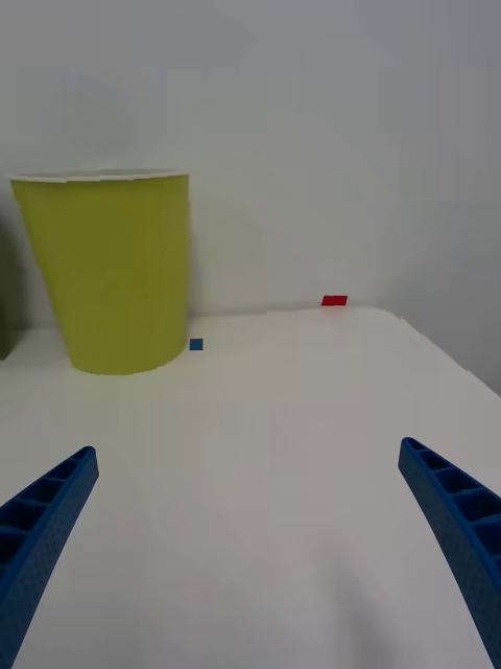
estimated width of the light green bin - 17.3 centimeters.
